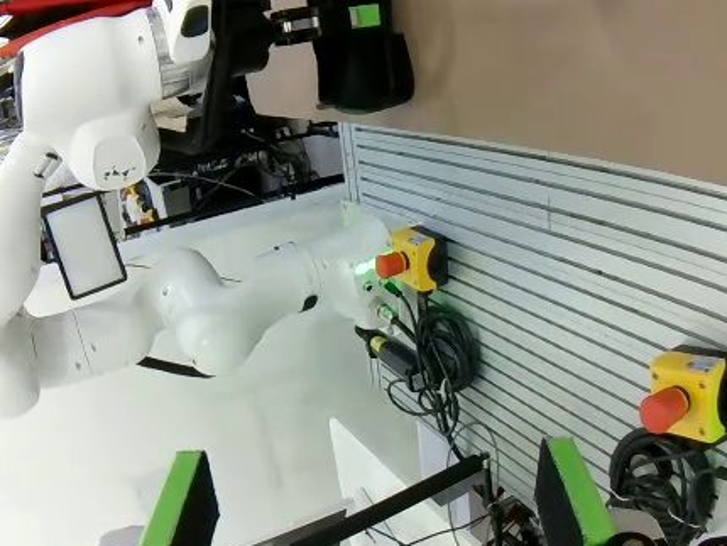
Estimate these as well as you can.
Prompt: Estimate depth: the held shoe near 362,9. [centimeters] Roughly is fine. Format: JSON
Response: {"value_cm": 59}

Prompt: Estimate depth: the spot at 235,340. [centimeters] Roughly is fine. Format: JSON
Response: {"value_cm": 90}

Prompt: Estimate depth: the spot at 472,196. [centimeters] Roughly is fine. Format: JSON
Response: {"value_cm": 84}

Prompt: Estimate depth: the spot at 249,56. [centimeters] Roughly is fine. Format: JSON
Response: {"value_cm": 53}

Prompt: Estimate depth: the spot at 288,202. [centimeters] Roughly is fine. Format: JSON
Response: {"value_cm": 137}

